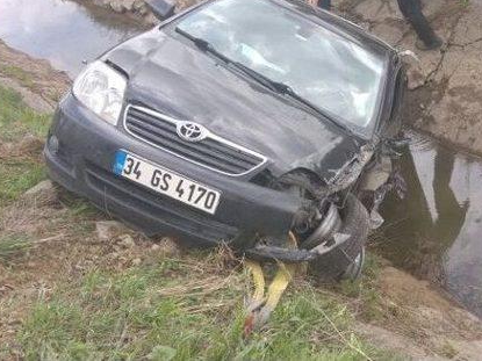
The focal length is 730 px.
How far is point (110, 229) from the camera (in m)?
3.459
